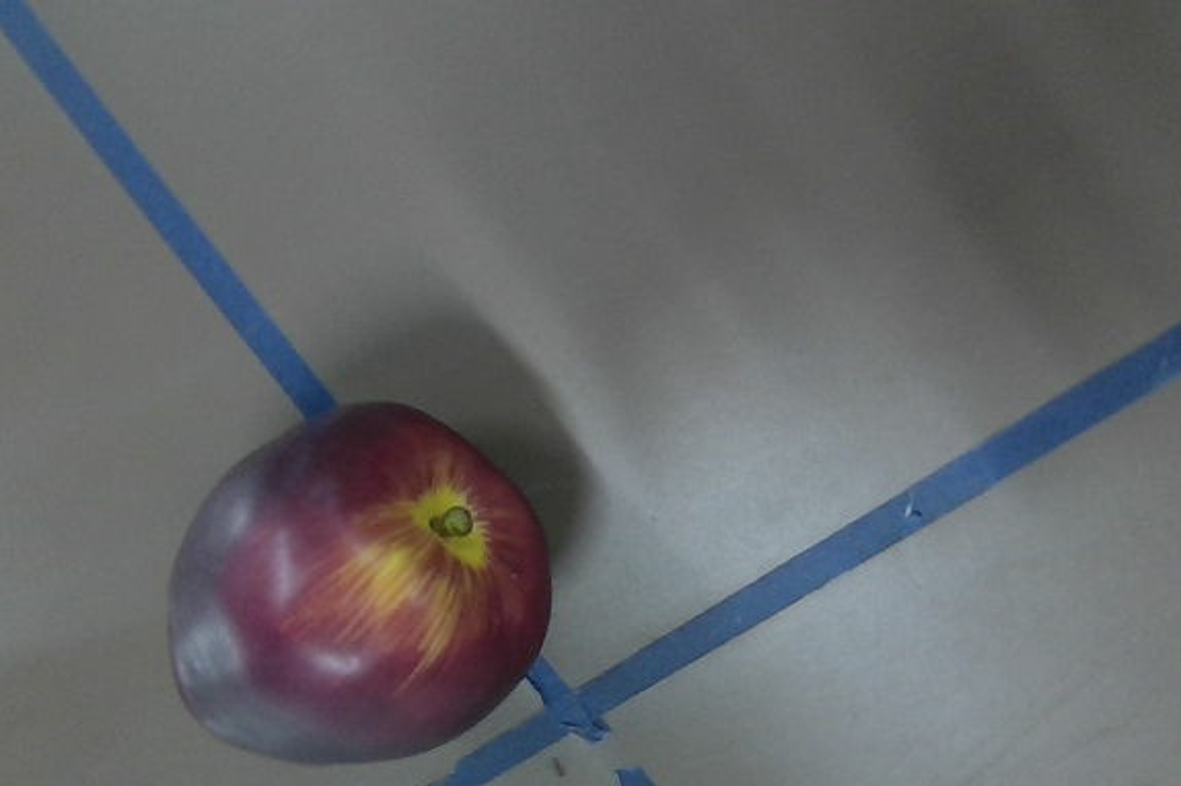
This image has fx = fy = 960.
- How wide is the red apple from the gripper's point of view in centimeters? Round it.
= 8
